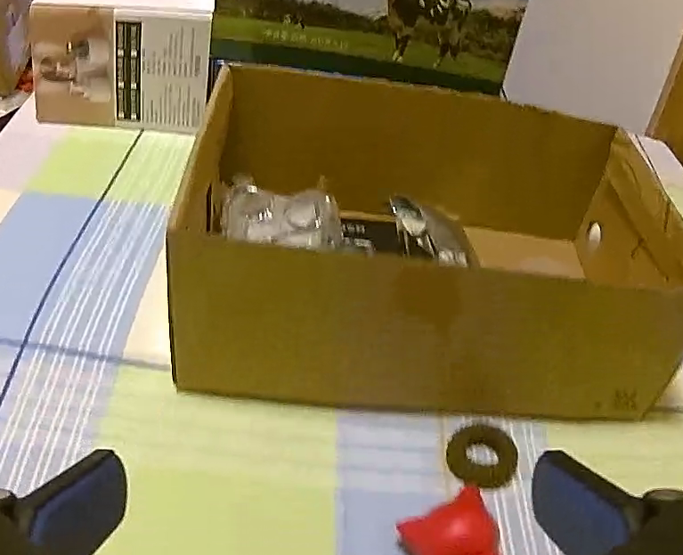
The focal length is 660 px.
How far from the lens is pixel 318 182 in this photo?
557mm

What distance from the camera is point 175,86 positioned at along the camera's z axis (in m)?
0.606

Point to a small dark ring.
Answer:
(481,450)

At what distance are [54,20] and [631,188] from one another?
0.530 meters

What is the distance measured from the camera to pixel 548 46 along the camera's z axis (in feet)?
4.114

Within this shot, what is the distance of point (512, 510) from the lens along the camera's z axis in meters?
0.384

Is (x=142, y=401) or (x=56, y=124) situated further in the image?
(x=56, y=124)

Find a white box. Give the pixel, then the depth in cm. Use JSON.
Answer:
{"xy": [123, 49], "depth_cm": 57.6}

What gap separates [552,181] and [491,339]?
23.2 centimetres

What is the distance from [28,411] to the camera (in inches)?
15.08

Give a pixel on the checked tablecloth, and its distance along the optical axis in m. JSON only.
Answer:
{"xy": [65, 285], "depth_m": 0.468}

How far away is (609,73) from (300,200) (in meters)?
0.728

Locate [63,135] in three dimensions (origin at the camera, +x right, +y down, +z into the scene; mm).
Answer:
(-276, -143, 613)

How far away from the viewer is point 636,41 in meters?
0.871

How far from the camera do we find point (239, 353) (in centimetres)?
38.9

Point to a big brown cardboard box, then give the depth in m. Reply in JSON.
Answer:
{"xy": [439, 303], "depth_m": 0.362}

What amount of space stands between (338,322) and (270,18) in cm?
31.8

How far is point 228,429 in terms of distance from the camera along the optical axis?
403 millimetres

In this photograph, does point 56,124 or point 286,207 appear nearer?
point 286,207

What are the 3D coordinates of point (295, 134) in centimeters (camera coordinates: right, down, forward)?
(-3.7, -11.5, 52.7)

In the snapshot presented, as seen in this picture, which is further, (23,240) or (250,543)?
(23,240)
